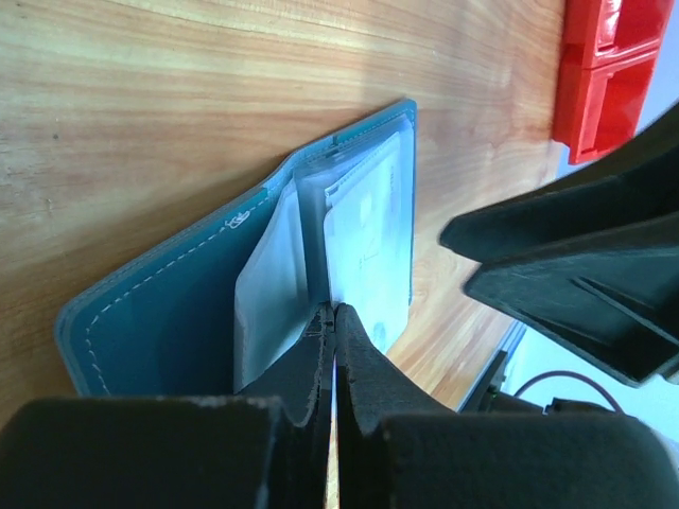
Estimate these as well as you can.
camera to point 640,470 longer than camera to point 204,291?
nope
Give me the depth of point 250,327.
11.4 centimetres
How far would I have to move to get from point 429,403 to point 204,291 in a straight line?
6.2 centimetres
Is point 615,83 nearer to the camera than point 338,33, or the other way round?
point 338,33
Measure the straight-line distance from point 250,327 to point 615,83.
55.4 centimetres
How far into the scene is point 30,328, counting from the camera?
8.4 centimetres
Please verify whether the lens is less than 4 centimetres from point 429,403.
nope
